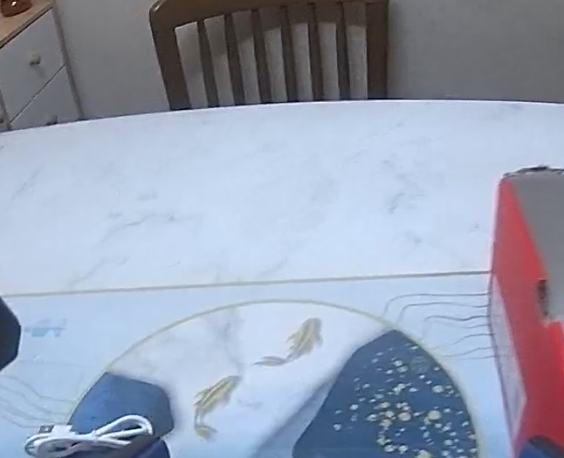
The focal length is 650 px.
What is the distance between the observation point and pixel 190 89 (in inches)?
51.13

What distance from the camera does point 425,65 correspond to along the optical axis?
131.0cm

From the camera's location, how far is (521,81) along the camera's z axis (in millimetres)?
1306

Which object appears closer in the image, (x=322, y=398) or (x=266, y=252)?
(x=322, y=398)

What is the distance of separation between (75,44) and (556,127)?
3.518 ft

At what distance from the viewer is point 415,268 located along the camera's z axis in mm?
464

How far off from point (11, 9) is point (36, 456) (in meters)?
1.130

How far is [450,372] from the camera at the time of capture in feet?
1.244

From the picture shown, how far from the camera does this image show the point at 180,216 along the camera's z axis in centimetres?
55.6

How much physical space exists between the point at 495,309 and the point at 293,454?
0.149 m

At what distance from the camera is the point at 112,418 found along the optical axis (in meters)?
0.381

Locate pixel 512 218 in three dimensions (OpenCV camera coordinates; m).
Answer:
(0.120, -0.007, 0.325)

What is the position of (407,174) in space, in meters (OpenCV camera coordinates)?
(0.110, -0.050, 0.570)

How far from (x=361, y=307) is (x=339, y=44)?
927mm

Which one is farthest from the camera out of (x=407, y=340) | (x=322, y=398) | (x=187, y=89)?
(x=187, y=89)

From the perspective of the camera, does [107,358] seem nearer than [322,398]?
No

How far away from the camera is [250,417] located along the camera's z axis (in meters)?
0.370

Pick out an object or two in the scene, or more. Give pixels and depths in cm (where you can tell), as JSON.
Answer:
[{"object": "red cardboard box", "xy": [546, 359], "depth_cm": 25.9}, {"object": "white coiled cable", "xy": [92, 435]}, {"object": "sideboard", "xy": [13, 71], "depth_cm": 112.8}, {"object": "blue printed mat", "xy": [388, 422], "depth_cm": 35.4}]
